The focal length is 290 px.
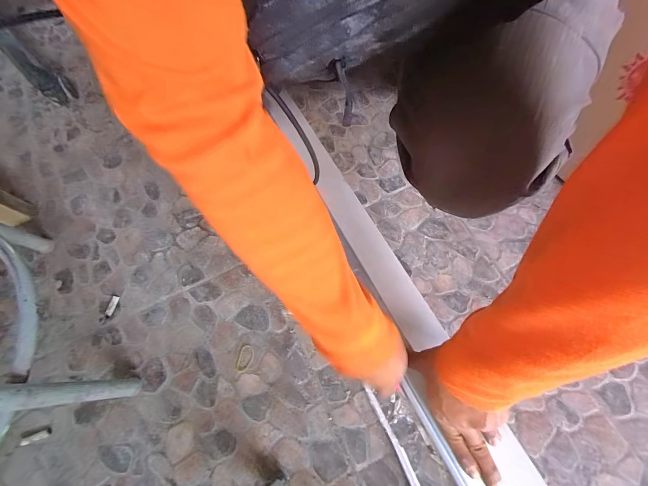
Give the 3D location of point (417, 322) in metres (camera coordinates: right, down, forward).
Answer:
(0.140, 0.119, 0.438)

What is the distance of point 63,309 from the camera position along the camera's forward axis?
0.46m

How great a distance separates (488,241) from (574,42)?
311mm

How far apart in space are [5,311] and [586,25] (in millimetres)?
794

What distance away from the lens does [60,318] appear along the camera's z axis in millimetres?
458

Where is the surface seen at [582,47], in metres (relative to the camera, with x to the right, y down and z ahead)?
(0.200, -0.151, 0.226)

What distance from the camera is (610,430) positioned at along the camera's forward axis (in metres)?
0.38

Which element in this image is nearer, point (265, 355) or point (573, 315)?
point (573, 315)

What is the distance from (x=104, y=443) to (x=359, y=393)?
0.35 metres

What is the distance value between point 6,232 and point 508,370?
678 millimetres

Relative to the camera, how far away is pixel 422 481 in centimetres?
36.7

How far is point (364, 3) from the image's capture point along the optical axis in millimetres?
180

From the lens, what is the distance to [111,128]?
1.977 ft

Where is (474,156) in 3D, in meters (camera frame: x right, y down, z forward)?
(0.121, -0.070, 0.236)

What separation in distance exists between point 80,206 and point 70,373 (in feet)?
0.93

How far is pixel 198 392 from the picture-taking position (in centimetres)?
41.8

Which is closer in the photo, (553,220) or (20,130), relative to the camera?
(553,220)

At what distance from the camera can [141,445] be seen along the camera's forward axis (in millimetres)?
395

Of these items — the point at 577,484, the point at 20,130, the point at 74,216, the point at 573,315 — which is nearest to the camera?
the point at 573,315

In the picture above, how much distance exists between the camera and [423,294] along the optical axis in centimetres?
45.6

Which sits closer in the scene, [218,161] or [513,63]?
[218,161]

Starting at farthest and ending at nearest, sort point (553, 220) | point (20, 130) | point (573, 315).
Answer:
1. point (20, 130)
2. point (553, 220)
3. point (573, 315)

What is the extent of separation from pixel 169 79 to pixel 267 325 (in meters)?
0.36
